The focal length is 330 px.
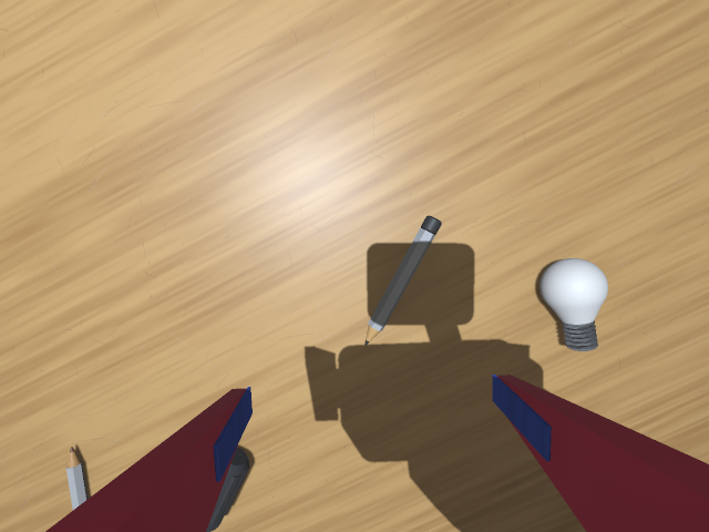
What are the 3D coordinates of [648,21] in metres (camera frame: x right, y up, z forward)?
(0.170, 0.141, 0.192)

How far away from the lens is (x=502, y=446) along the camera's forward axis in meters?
0.228

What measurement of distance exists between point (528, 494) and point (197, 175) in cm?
30.8

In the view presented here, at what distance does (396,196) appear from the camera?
0.672ft

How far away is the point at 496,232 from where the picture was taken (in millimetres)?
208

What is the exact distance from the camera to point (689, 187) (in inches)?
8.08

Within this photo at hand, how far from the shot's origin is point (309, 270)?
211mm

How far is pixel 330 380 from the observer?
221mm

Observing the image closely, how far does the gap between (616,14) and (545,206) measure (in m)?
0.114

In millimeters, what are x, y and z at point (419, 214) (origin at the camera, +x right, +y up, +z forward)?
(40, 32, 206)

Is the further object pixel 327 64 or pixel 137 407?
pixel 137 407

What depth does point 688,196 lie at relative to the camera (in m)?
0.206

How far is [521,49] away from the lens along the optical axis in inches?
7.64

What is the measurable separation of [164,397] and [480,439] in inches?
8.45

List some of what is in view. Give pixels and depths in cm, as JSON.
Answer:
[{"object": "bulb", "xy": [575, 299], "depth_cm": 18.2}, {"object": "pencil", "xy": [402, 276], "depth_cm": 20.2}]

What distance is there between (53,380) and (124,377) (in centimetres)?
4.7
